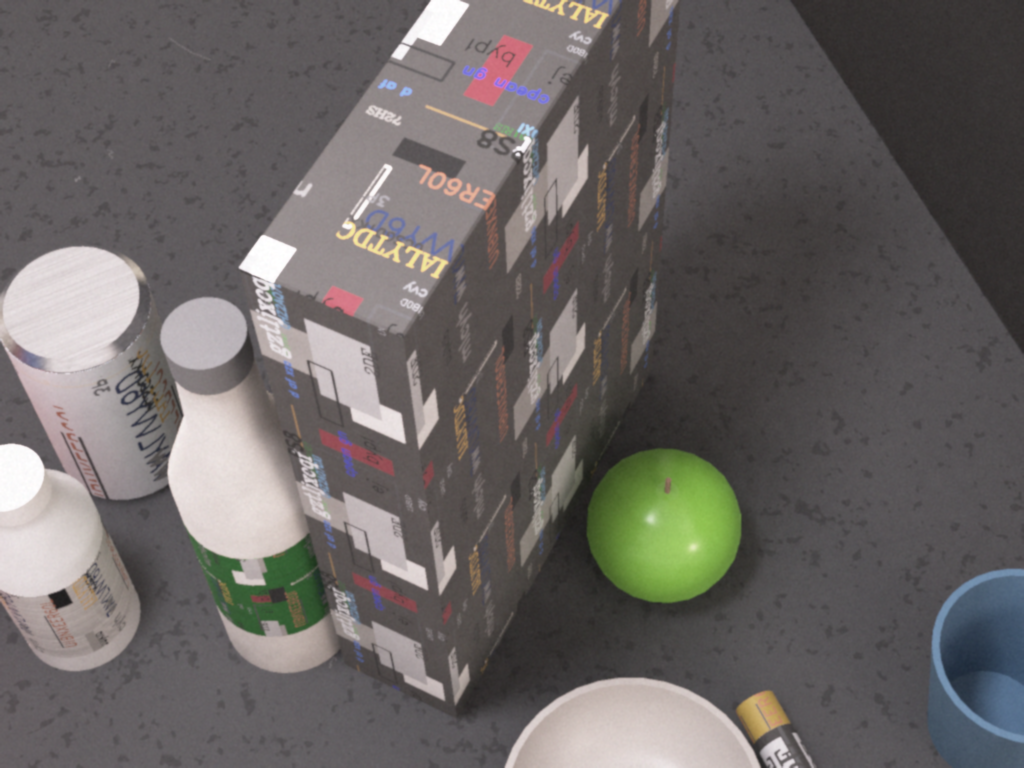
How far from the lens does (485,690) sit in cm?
79.2

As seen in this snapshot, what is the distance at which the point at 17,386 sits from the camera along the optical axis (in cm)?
88.3

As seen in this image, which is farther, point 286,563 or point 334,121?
point 334,121

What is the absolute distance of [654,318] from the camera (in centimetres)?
83.7

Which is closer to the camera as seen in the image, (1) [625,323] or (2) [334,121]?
(1) [625,323]

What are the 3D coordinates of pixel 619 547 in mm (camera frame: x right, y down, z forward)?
(47, 71, 772)

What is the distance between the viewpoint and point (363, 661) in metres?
0.783

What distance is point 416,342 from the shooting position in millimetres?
537

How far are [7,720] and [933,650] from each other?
402mm

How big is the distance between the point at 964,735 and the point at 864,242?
11.42 inches

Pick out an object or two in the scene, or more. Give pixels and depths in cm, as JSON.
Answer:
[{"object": "bottle", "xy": [243, 494], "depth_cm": 67.0}, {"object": "battery", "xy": [773, 732], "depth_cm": 75.9}]

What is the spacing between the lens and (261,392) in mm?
648

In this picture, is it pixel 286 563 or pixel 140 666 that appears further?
pixel 140 666

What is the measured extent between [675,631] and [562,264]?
22.4 centimetres

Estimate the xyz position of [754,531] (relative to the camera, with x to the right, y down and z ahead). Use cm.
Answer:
(11.3, 6.9, 83.0)

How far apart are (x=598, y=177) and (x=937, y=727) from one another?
0.283 meters

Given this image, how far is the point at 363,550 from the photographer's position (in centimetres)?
67.7

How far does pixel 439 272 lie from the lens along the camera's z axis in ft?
1.758
